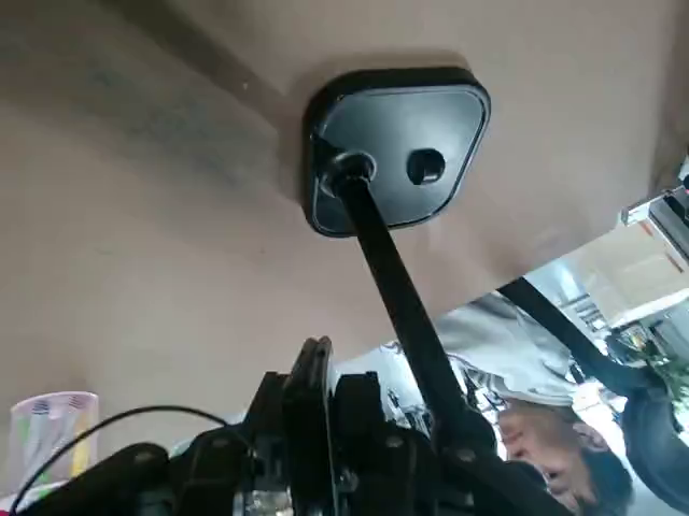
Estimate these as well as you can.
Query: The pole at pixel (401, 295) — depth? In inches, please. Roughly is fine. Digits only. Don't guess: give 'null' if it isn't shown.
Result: 8
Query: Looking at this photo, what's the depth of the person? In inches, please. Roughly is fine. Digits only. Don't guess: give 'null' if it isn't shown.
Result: 30
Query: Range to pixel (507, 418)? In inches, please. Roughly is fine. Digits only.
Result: 32
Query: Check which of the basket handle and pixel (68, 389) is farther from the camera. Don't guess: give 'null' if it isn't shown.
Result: null
